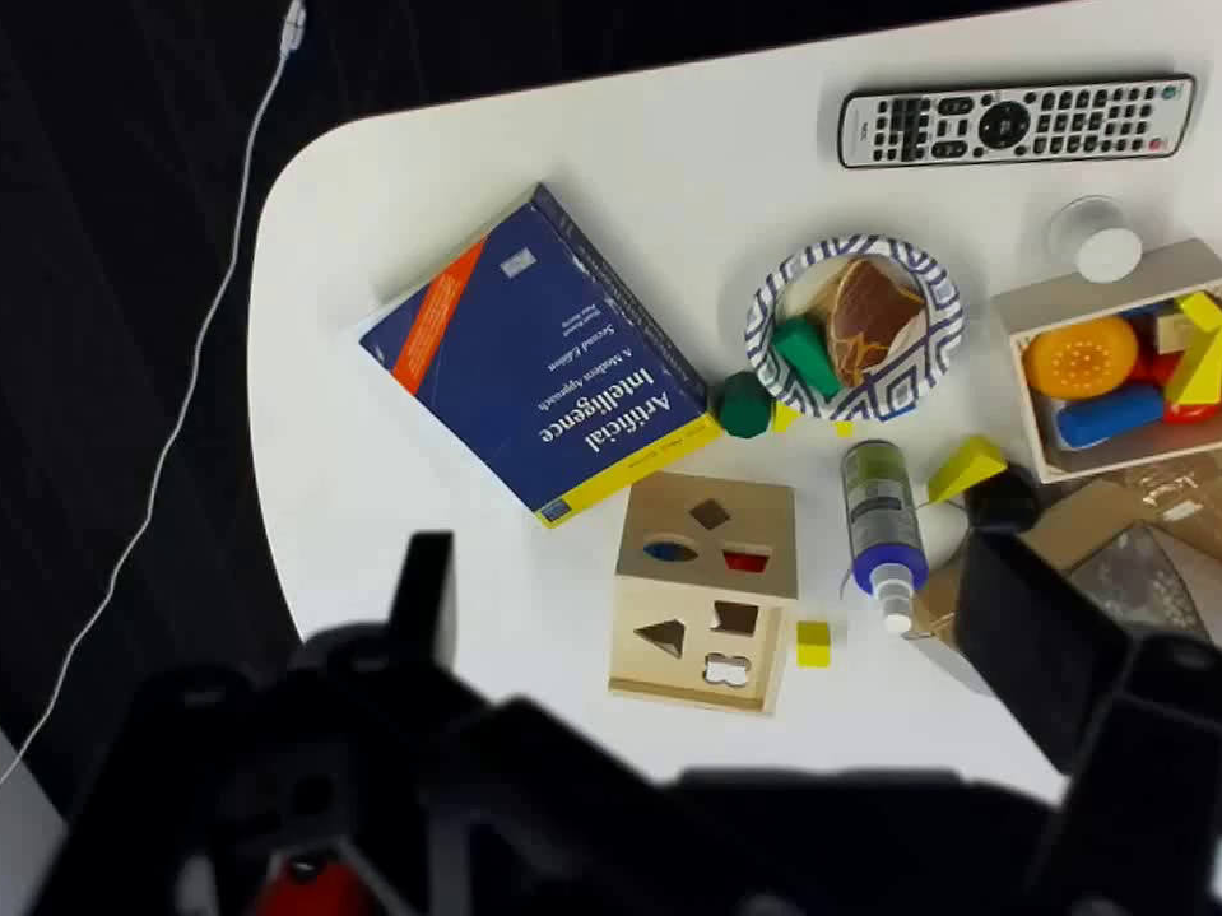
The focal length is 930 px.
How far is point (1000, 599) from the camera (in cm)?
14.5
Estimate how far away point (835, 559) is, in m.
0.84
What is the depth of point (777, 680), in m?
0.73
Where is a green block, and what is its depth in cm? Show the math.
Position in the image: (795, 340)
Edge pixels: (782, 324), (840, 386)
Size in pixels = √((840 - 782)² + (386 - 324)²) = 85 px
Real size ≈ 6.7 cm
Distance from the camera = focal length × real size / size in pixels = 930 × 6.7 / 85 = 73.3 cm
